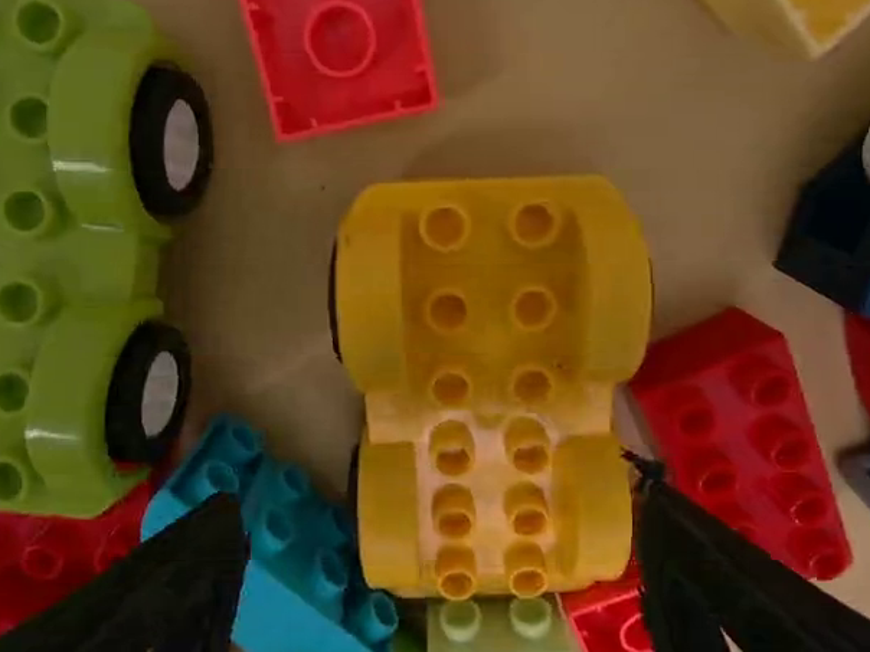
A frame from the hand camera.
Prompt: A tight bounding box around the pale-green studded block seen at x=499, y=626 must grow to also include the teal studded block seen at x=283, y=537. Which side edge has to be pushed outward, the right or left one?
Options: right | left
Response: left

Prompt: Turn this photo upside down. Is the red studded block seen at x=751, y=442 then to the left or right of the gripper?
Options: left | right
Response: left

Prompt: Sorting detections by x descending, would the red studded block seen at x=751, y=442 come after or before an object sitting exactly at the image centre?
Options: after | before
Response: before

Prompt: Reading the photo row by row from the top, which of the red studded block seen at x=751, y=442 or the pale-green studded block seen at x=499, y=626 would you reach first?
Options: the red studded block | the pale-green studded block
Response: the red studded block

Prompt: To list the pale-green studded block seen at x=499, y=626 after the teal studded block seen at x=283, y=537 when naming things across the image from one edge to the other, which edge, right or left, do you begin at?
Options: left | right
Response: left

